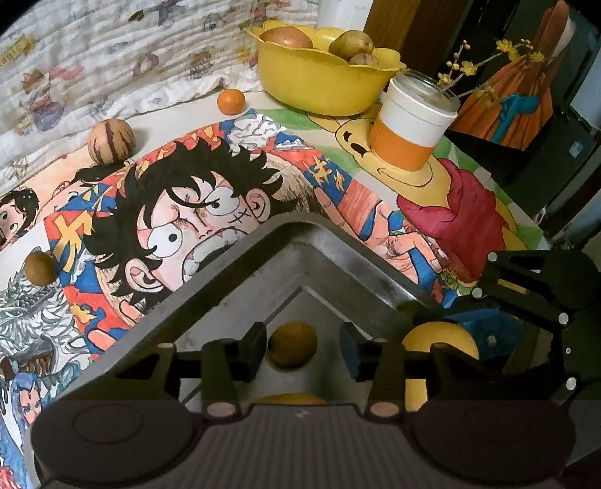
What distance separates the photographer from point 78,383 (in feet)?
0.372

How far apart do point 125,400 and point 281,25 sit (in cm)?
47.3

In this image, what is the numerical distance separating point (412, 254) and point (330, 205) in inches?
3.28

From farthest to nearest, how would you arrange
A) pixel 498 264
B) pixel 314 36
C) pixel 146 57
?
pixel 314 36, pixel 146 57, pixel 498 264

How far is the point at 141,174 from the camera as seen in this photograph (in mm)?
218

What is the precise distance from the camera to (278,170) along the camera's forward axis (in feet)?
0.845

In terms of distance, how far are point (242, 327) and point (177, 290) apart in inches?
1.91

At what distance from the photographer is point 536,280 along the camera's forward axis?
126 millimetres

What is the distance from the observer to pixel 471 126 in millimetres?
645

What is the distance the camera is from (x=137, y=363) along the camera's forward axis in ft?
0.266

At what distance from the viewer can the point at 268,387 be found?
0.156m

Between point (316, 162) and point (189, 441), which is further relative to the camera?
point (316, 162)

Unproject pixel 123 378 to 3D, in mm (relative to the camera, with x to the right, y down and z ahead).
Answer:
(-58, 38, 70)

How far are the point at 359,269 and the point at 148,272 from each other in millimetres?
158

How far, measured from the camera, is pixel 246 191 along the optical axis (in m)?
0.237

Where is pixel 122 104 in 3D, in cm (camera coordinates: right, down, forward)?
(-21.9, -18.9, 24.4)

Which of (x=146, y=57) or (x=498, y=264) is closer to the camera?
(x=498, y=264)

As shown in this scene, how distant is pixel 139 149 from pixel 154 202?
0.095 metres

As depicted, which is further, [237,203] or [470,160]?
[470,160]

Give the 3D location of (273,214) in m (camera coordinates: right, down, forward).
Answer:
(-0.025, -0.039, 0.232)

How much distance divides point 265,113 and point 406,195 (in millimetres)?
197

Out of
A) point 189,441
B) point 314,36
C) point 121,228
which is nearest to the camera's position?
point 189,441

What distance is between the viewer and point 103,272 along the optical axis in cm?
16.9
